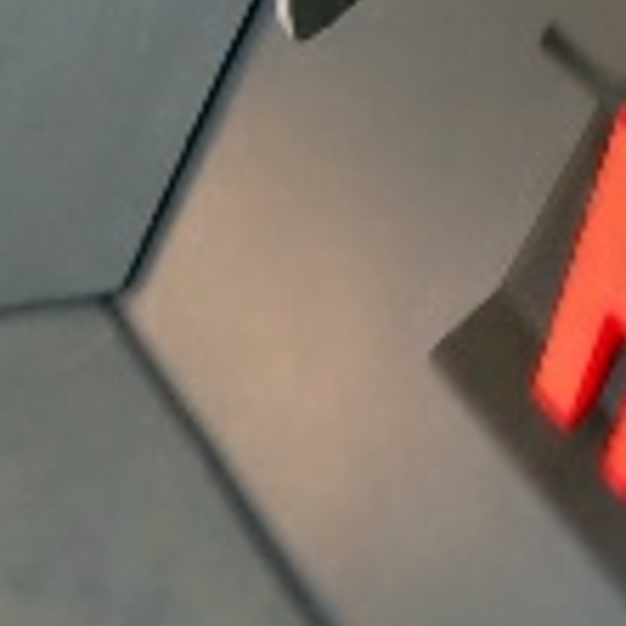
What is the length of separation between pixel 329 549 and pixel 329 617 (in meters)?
0.024

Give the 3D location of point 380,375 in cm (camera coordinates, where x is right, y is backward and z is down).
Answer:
(3.1, -39.8, 2.1)

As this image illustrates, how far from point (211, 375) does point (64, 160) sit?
10.9cm

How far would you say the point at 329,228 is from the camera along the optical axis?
0.417 metres

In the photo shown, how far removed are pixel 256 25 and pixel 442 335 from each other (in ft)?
0.510

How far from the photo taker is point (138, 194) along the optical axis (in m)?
0.471

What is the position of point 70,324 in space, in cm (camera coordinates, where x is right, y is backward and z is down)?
(-12.6, -49.1, 0.5)

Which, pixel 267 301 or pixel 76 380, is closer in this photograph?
pixel 267 301

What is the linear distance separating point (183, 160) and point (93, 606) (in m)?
0.172

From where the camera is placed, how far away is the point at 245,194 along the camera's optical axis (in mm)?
447

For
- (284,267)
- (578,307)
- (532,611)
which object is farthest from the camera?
(284,267)

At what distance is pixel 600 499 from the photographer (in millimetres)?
310

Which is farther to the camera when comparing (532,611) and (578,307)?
(532,611)

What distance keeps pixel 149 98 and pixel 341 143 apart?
0.103 metres

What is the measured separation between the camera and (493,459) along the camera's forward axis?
0.365 m

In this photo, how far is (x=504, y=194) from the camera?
364 millimetres

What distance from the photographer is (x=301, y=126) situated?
42.8cm

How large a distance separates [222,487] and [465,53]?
0.196 m

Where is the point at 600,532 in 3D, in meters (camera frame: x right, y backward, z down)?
(0.103, -0.304, 0.060)

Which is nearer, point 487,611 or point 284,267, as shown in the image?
point 487,611

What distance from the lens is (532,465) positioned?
1.041 feet

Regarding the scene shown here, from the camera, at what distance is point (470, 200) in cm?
37.4

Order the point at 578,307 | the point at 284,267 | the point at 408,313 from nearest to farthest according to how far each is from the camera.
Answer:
the point at 578,307
the point at 408,313
the point at 284,267
